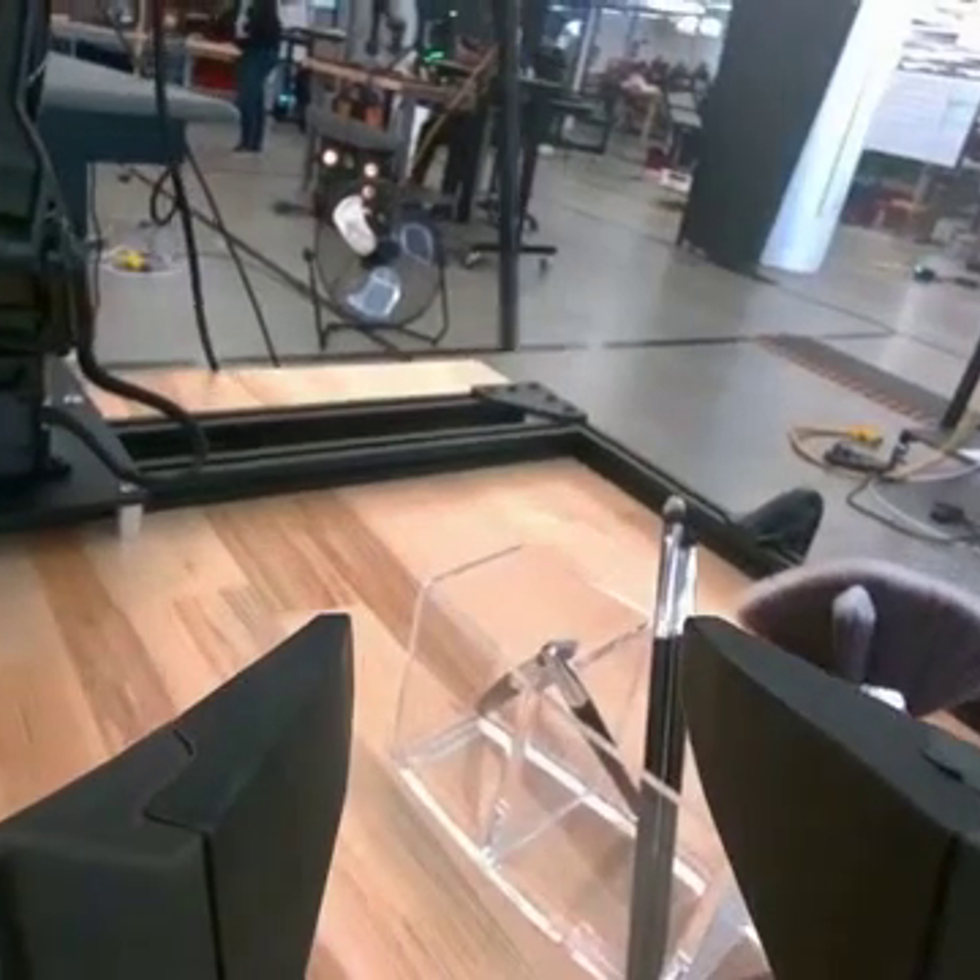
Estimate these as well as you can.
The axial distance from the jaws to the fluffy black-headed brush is 120 millimetres.
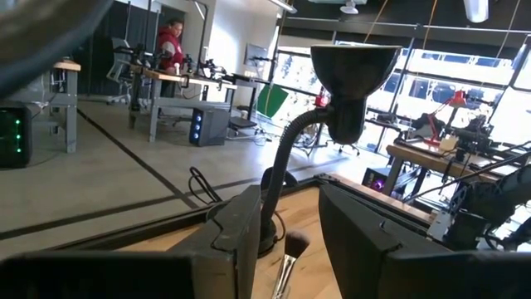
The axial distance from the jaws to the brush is 130 millimetres.
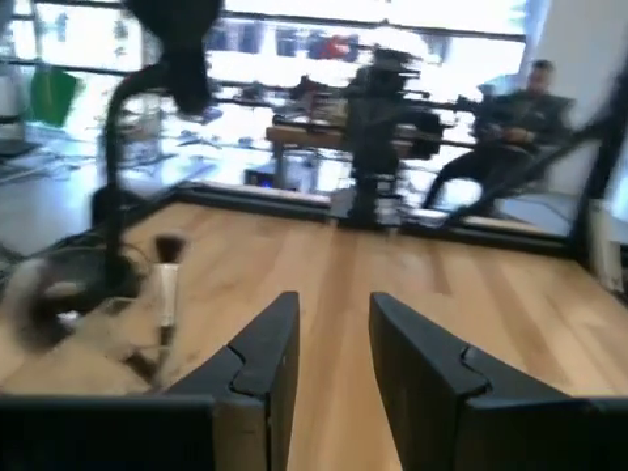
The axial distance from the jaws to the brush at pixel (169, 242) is 204 millimetres.
